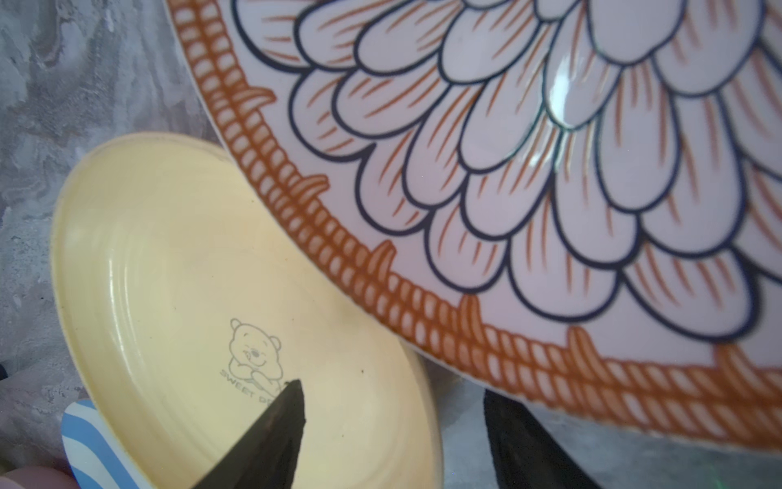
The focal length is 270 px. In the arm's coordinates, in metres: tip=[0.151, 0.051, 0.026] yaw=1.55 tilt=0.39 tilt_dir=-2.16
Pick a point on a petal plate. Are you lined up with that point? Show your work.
Petal plate: at (549, 170)
Going straight down, the gripper lands at: (405, 365)
Gap right in the picture ≈ 0.041 m
Gap up in the picture ≈ 0.072 m
Picture right, in the arm's axes = (cos(yaw), sin(yaw)) = (cos(1.55), sin(1.55)) = (0.021, 1.000)
Picture up, in the arm's axes = (-sin(yaw), cos(yaw)) = (-1.000, 0.021)
Move = gap right * picture right + gap up * picture up = 0.041 * (0.021, 1.000) + 0.072 * (-1.000, 0.021) = (-0.071, 0.043) m
New position = tip + move = (0.151, 0.051) + (-0.071, 0.043) = (0.080, 0.094) m
Length of the move = sqrt((-0.071)^2 + 0.043^2) = 0.083 m
Lined up (within 0.02 m)? 0.083 >= 0.02, so no
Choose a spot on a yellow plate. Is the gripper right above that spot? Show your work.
Yellow plate: at (189, 275)
Going straight down, the gripper lands at: (405, 365)
Gap right in the picture ≈ -0.110 m
Gap up in the picture ≈ 0.023 m
Picture right, in the arm's axes = (cos(yaw), sin(yaw)) = (cos(1.55), sin(1.55)) = (0.021, 1.000)
Picture up, in the arm's axes = (-sin(yaw), cos(yaw)) = (-1.000, 0.021)
Move = gap right * picture right + gap up * picture up = -0.110 * (0.021, 1.000) + 0.023 * (-1.000, 0.021) = (-0.025, -0.110) m
New position = tip + move = (0.151, 0.051) + (-0.025, -0.110) = (0.126, -0.059) m
Length of the move = sqrt((-0.025)^2 + (-0.110)^2) = 0.113 m
Lined up (within 0.02 m)? 0.113 >= 0.02, so no
